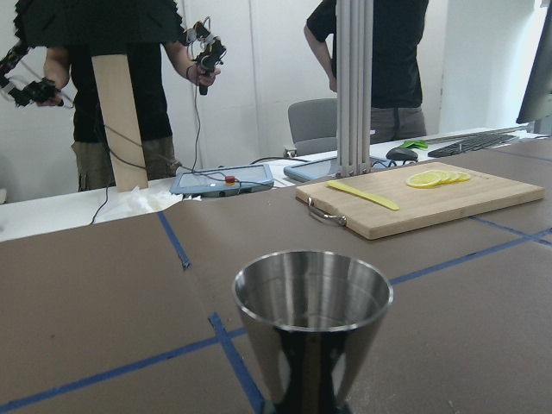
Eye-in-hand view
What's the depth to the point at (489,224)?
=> 55.3cm.
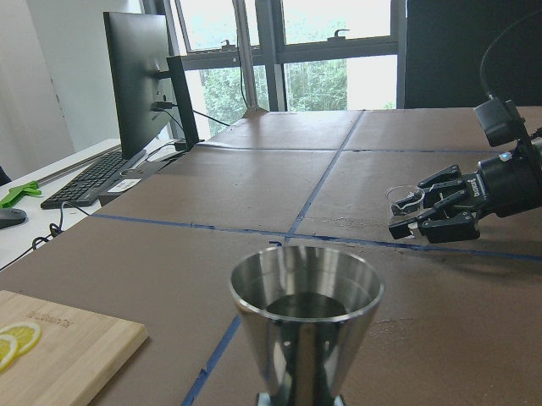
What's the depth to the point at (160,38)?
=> 112.4cm.
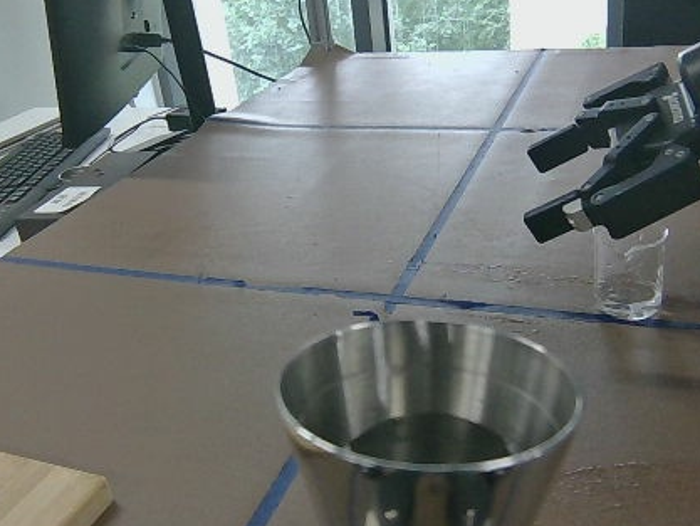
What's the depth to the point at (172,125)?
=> 124.2cm.
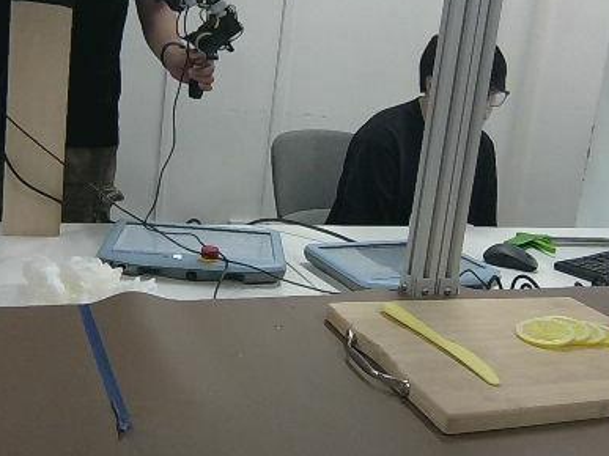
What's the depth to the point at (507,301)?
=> 84.8cm.
